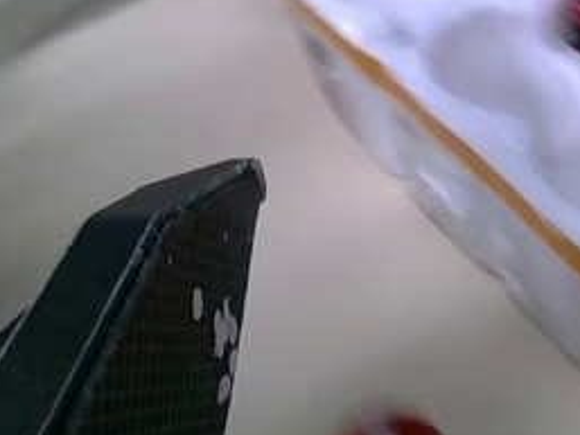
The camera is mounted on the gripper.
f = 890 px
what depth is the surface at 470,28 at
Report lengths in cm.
Somewhere near 37.9 centimeters.
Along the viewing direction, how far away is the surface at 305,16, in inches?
It's about 16.3 inches away.
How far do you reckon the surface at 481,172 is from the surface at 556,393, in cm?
Just about 9.9 centimeters.
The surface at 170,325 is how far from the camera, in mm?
Roughly 77 millimeters.
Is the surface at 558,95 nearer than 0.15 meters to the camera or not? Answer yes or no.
no
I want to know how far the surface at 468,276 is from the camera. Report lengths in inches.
The surface at 468,276 sits about 15.6 inches away.
